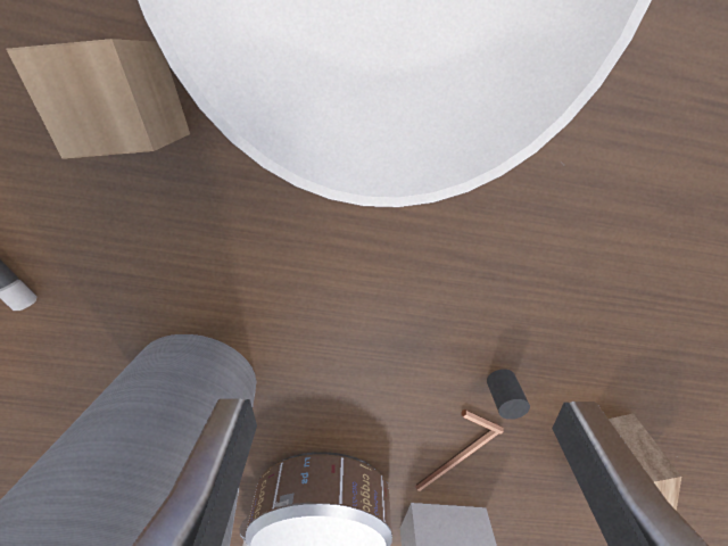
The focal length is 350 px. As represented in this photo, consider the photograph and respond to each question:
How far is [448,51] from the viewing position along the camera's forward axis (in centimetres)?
10.4

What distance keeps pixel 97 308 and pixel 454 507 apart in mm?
251

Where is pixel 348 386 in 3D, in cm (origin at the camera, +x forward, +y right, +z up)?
(18.4, -0.8, -5.9)

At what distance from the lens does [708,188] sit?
5.15 inches

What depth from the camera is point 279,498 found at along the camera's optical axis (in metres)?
0.19

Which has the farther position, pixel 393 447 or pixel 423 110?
pixel 393 447

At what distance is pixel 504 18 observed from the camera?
0.10 metres

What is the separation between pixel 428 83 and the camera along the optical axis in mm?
108

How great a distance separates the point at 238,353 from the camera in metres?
0.17

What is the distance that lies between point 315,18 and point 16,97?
0.322 ft

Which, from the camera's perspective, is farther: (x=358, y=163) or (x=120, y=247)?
(x=120, y=247)

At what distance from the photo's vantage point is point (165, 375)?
139 mm

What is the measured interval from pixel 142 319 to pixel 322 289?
0.271 ft

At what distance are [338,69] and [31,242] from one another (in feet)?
0.44

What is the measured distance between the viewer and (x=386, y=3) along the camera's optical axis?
9.8 centimetres

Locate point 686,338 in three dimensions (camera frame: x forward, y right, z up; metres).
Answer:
(0.170, 0.154, -0.031)

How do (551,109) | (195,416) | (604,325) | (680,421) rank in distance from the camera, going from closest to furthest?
(551,109) < (195,416) < (604,325) < (680,421)
